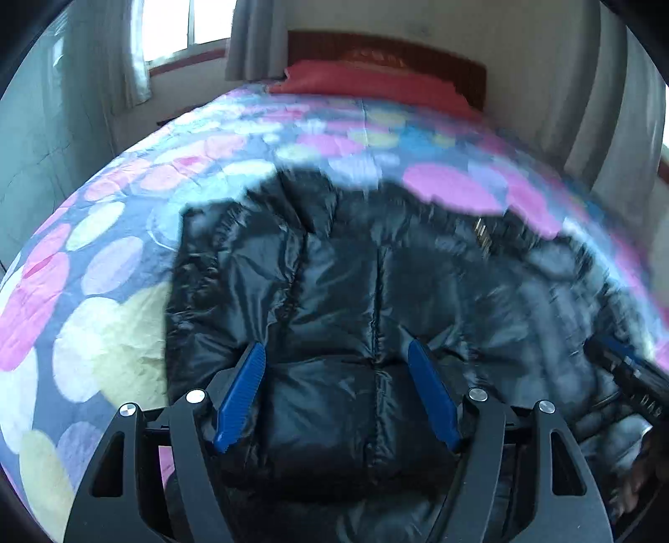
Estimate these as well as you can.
Say which is more distant from the camera: the black puffer jacket at (376, 292) or pixel (263, 172).
That's pixel (263, 172).
Work out how far pixel (171, 148) is from the camera's viewpoint. (in cm)
Roughly 39.9 centimetres.
Please estimate how far the black puffer jacket at (376, 292) lies from pixel (350, 459). (in cm)
~9.2 centimetres
How far into the scene is pixel (463, 92), counting from the camera? (in cm)
About 113.1 centimetres.
distance camera pixel (201, 432)
(in cm)
It's about 5.7 centimetres away.
Judging from the image, how far is pixel (407, 102) from pixel (328, 245)? (in cm)
Looks like 108.1 centimetres.
